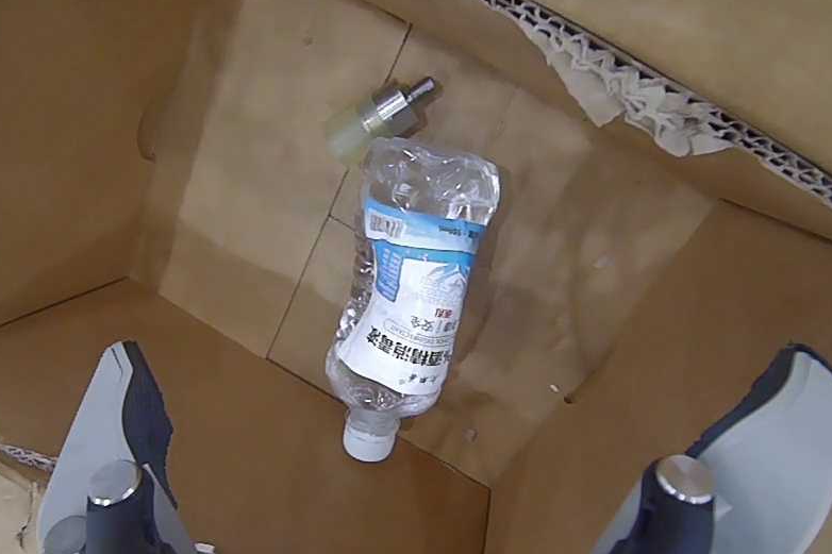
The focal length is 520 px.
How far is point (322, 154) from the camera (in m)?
0.296
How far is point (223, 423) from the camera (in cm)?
28.3
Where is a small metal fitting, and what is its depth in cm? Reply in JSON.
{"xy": [378, 118], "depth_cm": 26.4}
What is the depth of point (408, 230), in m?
0.233
